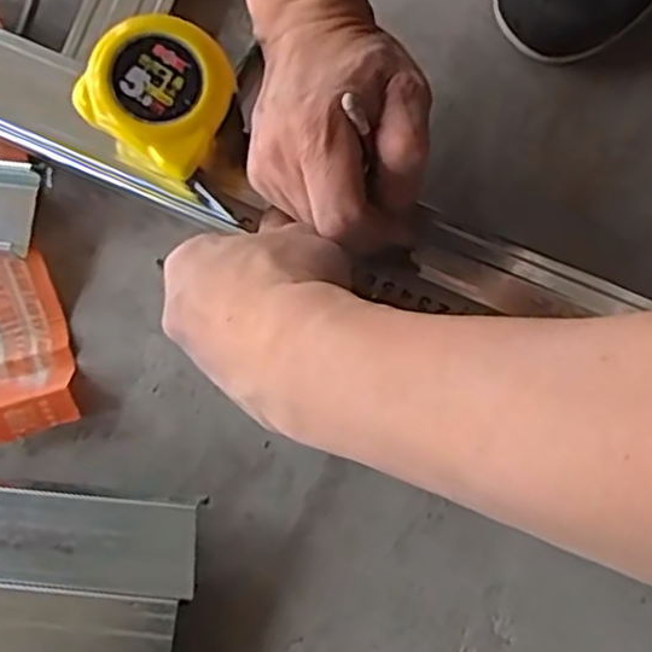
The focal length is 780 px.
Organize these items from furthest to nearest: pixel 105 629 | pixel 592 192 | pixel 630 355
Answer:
1. pixel 592 192
2. pixel 105 629
3. pixel 630 355

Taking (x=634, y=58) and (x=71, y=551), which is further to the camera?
(x=634, y=58)

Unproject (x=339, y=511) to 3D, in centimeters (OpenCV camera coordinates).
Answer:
(0.9, 9.9, 41.1)

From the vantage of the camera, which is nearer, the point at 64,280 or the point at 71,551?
the point at 71,551

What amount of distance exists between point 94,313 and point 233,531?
0.471 feet

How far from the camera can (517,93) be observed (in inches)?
17.44

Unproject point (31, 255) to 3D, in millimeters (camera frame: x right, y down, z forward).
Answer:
(-156, -37, 440)

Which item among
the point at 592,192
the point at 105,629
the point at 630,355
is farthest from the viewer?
the point at 592,192

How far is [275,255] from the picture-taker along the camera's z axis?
1.021ft

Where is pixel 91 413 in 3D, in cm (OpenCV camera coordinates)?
(-12.6, 4.8, 43.9)

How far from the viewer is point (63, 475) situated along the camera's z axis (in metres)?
0.434

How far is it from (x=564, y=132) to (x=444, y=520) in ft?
0.752

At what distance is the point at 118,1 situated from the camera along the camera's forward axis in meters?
0.468

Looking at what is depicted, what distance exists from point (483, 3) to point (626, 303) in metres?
0.194

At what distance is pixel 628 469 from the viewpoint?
6.37 inches

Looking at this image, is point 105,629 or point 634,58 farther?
point 634,58

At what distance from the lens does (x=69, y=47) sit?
1.526 feet

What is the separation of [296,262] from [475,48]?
0.720ft

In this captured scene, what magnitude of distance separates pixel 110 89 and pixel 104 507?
0.655ft

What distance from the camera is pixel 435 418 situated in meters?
0.210

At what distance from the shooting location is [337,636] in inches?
15.61

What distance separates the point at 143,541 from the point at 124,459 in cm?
5.9

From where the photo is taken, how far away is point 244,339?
28.7 cm
